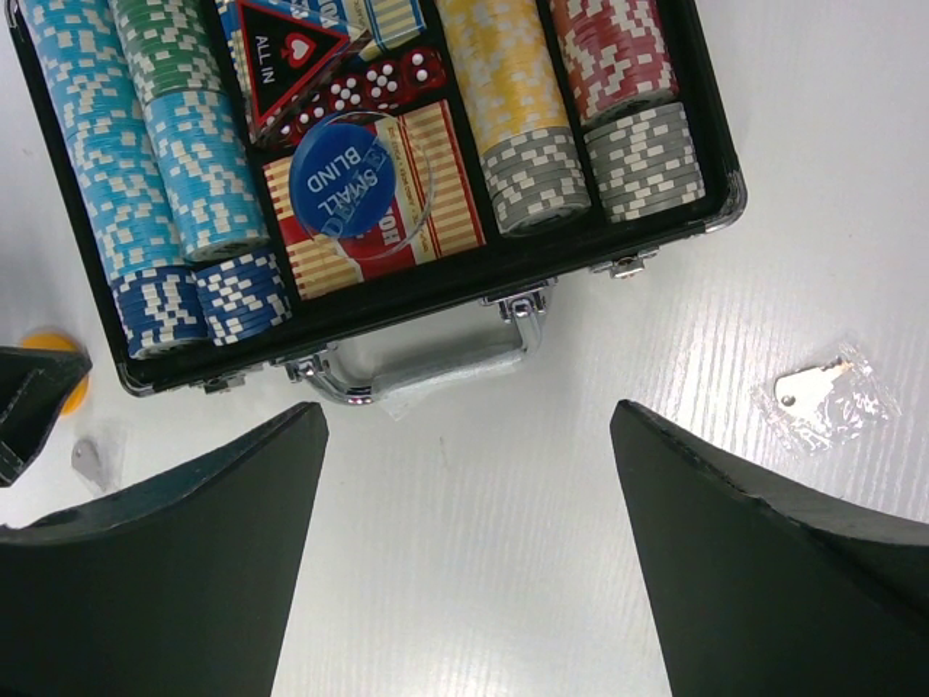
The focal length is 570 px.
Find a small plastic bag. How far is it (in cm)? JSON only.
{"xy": [820, 405], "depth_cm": 25.2}
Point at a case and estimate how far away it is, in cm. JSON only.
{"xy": [508, 275], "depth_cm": 23.9}
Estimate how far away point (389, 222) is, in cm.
24.8
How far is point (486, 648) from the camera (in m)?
0.293
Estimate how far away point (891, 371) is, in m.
0.246
